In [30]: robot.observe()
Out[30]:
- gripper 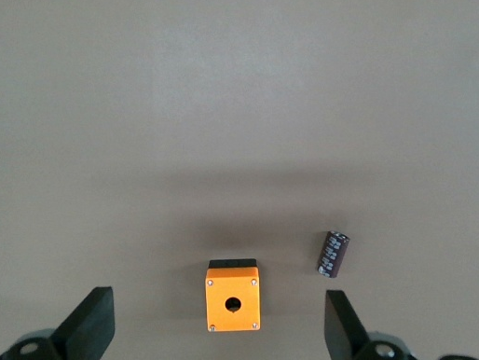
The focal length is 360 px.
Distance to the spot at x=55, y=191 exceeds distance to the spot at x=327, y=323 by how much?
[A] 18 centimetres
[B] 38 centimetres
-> B
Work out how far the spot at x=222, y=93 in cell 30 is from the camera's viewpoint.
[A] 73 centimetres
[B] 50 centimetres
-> B
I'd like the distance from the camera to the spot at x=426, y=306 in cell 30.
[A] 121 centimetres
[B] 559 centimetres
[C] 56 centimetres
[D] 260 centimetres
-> C
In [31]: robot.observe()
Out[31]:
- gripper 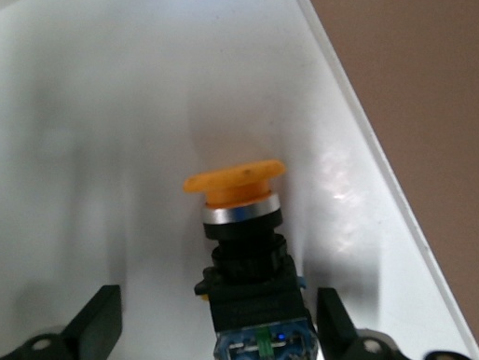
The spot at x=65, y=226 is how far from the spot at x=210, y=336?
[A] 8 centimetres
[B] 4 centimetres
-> A
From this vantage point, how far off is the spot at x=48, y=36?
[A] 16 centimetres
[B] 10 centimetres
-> A
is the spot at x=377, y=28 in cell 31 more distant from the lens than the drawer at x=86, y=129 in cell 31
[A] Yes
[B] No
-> A
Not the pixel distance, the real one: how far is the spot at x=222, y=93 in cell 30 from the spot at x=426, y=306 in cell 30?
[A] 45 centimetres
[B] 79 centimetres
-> A
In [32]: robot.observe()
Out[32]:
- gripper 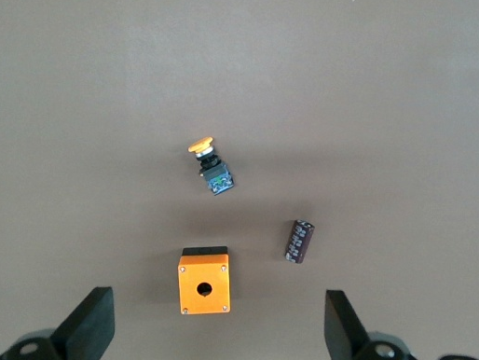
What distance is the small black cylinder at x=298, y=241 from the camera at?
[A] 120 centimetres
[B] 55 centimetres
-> B
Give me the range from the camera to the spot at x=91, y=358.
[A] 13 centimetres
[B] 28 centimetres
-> A
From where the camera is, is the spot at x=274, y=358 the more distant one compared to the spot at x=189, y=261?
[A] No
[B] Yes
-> B
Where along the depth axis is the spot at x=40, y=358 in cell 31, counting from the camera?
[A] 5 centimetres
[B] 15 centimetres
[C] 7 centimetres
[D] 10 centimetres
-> D
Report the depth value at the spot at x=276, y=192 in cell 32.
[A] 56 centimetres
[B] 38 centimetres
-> A
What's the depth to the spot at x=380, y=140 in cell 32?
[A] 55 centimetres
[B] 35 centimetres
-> A
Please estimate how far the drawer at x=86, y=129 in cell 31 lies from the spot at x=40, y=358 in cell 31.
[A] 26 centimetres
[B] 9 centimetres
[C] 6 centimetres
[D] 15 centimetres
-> B
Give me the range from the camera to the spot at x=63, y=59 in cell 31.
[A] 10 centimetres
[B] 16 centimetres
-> B
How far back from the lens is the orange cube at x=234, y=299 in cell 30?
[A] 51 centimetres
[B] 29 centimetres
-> A
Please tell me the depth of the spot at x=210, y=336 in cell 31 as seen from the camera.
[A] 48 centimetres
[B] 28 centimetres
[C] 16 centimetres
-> C
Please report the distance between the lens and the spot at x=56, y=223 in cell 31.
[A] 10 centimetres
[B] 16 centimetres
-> B
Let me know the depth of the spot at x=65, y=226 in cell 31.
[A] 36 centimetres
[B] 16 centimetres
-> B
